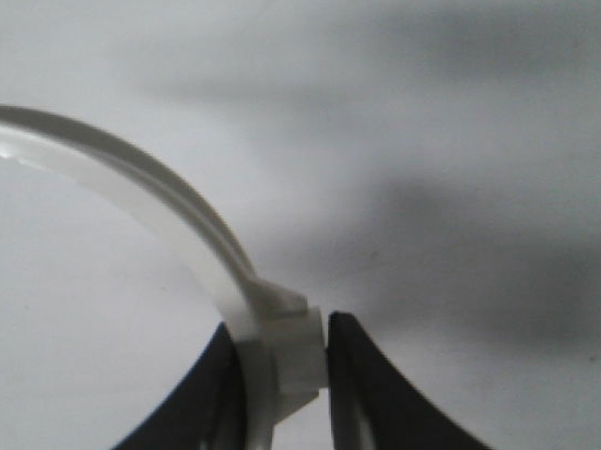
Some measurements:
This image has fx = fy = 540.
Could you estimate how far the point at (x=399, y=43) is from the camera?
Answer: 18.5 cm
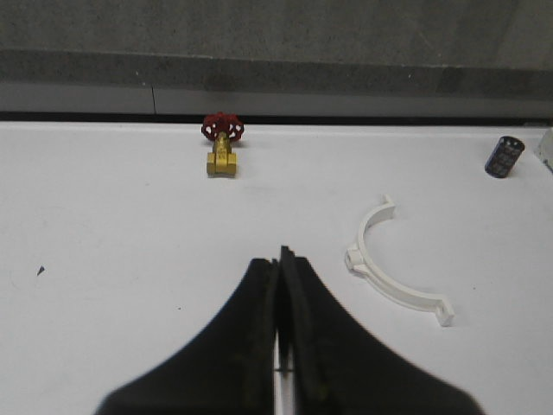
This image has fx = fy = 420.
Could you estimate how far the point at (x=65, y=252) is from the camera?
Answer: 40.2 cm
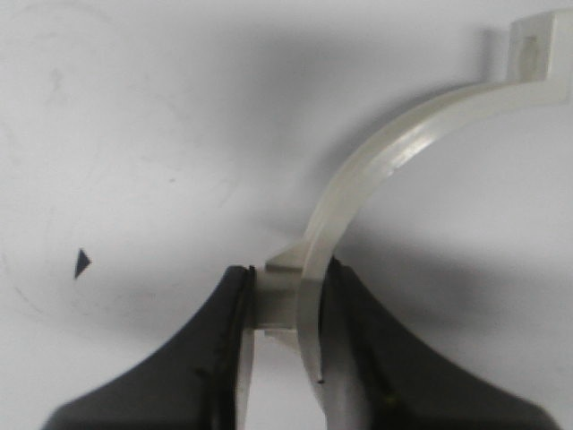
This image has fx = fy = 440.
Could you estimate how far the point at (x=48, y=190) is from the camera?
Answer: 14.0 cm
